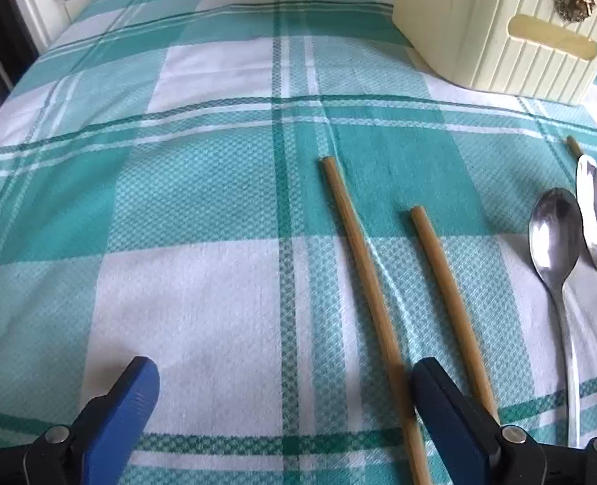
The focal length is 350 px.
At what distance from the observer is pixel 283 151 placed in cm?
16.8

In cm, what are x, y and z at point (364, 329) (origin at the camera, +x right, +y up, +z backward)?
(2.4, -3.1, -12.2)

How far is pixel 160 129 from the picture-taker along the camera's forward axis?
0.180 metres

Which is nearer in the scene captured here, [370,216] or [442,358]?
[442,358]

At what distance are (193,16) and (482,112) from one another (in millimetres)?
258

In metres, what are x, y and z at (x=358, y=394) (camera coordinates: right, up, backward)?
(0.021, -0.051, -0.110)

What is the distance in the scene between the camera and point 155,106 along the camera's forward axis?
0.191 meters

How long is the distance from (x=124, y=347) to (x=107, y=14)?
1.306 feet

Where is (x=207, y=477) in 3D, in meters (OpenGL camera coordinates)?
(-0.029, -0.077, -0.094)

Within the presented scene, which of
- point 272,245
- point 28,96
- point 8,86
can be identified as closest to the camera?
point 272,245

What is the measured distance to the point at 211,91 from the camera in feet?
0.645

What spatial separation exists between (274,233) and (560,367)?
13.6 cm

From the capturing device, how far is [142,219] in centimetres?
14.8

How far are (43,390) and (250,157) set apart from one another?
5.57 inches

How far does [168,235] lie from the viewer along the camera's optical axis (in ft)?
0.469

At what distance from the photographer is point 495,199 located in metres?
0.156

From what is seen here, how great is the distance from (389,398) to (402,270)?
1.96 inches

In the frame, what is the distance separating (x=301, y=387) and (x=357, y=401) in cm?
2.0

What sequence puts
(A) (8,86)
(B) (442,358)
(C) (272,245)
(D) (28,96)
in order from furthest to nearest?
(A) (8,86)
(D) (28,96)
(C) (272,245)
(B) (442,358)

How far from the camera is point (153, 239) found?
0.466ft

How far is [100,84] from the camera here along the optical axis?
0.698 feet

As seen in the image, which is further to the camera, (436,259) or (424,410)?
(436,259)
